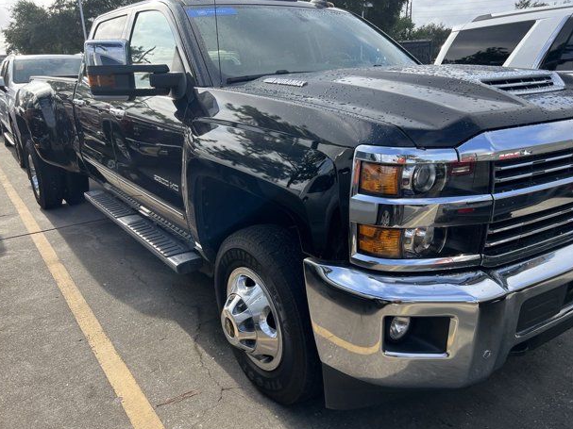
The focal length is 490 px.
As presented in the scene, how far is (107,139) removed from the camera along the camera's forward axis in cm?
407

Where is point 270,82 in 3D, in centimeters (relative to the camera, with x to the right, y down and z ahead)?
(-9, -72, 270)

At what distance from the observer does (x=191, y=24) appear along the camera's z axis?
3.02m

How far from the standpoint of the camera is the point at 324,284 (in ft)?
6.34

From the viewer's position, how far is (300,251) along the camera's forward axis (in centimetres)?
227

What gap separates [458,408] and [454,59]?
5473mm

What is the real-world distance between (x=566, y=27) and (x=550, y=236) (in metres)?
4.62

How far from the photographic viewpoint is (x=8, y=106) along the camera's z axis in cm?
796

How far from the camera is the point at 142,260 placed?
4.55 metres

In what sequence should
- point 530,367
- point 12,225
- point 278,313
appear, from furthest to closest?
point 12,225
point 530,367
point 278,313

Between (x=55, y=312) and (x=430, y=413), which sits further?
(x=55, y=312)

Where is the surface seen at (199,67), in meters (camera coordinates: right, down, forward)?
(-0.51, -0.86, 2.88)

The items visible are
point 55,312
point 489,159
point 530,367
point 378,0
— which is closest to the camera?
point 489,159

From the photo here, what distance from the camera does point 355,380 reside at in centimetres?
202

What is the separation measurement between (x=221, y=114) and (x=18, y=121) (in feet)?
16.4

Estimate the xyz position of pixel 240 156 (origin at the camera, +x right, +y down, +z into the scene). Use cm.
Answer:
(-22, -28, 236)

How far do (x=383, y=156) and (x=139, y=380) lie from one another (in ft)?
6.43

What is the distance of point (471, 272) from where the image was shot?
187cm

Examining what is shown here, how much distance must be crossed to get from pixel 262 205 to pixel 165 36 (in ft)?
4.91

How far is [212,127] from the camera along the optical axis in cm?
261

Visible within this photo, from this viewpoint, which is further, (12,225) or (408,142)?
(12,225)

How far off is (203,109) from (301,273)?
1118 millimetres

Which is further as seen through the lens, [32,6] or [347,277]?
[32,6]
